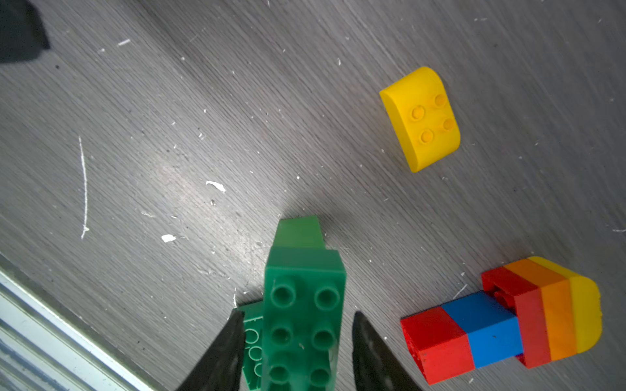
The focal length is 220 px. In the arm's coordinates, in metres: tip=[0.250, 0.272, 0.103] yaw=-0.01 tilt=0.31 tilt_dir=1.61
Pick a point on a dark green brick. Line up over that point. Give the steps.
Dark green brick: pixel (305, 304)
Going straight down, the gripper lands at: (304, 322)
Offset right in the picture ≈ 0.000 m
Offset up in the picture ≈ 0.016 m
Picture right, in the arm's axes = (cos(yaw), sin(yaw)) = (cos(-0.01), sin(-0.01)) = (1.000, -0.010)
Picture up, in the arm's axes = (-sin(yaw), cos(yaw)) = (0.010, 1.000)
Move = offset right × picture right + offset up × picture up = 0.000 × (1.000, -0.010) + 0.016 × (0.010, 1.000) = (0.000, 0.016) m
Goal = tip + move = (0.250, 0.272) + (0.000, 0.016) = (0.250, 0.288) m
Length of the move = √(0.000² + 0.016²) = 0.016 m
Lined up already (within 0.02 m)? 0.016 < 0.02, so yes
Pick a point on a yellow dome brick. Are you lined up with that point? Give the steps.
Yellow dome brick: pixel (419, 118)
Going straight down, the gripper lands at: (304, 322)
Offset right in the picture ≈ 0.074 m
Offset up in the picture ≈ 0.091 m
Picture right, in the arm's axes = (cos(yaw), sin(yaw)) = (cos(-0.01), sin(-0.01)) = (1.000, -0.010)
Picture up, in the arm's axes = (-sin(yaw), cos(yaw)) = (0.010, 1.000)
Move = offset right × picture right + offset up × picture up = 0.074 × (1.000, -0.010) + 0.091 × (0.010, 1.000) = (0.075, 0.090) m
Goal = tip + move = (0.250, 0.272) + (0.075, 0.090) = (0.325, 0.362) m
Length of the move = √(0.075² + 0.090²) = 0.117 m
Lined up (within 0.02 m)? 0.117 ≥ 0.02, so no
